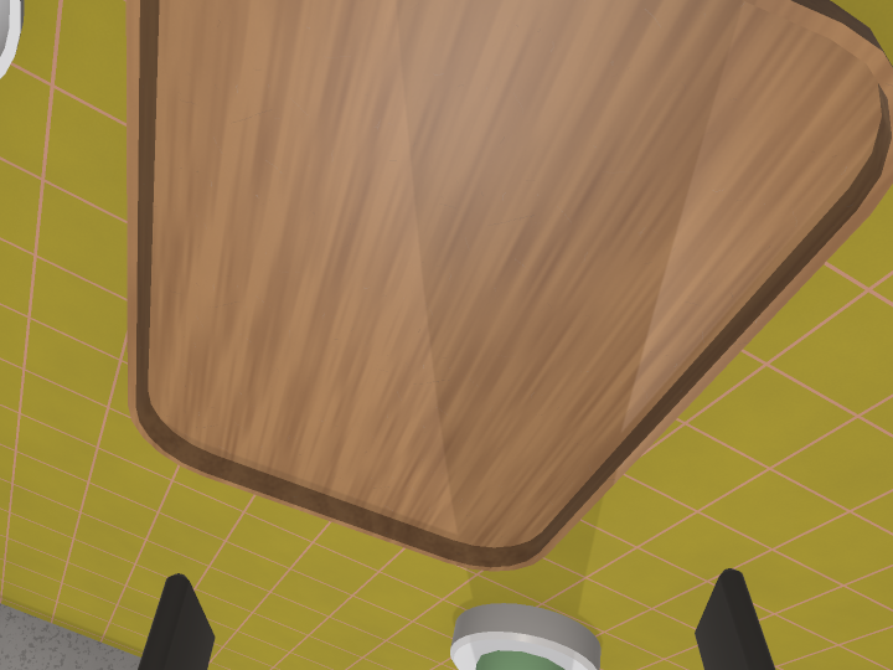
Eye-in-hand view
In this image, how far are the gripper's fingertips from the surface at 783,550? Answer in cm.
26.9 centimetres.

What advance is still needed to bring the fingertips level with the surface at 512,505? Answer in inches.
5.8 inches ahead.

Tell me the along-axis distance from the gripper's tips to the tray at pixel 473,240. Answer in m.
About 0.144 metres along the axis.

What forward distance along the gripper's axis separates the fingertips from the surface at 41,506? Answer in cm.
Close to 21.4 centimetres.

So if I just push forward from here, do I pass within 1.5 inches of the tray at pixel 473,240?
yes

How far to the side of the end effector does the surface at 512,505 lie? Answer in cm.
Looks like 3.1 centimetres to the right.

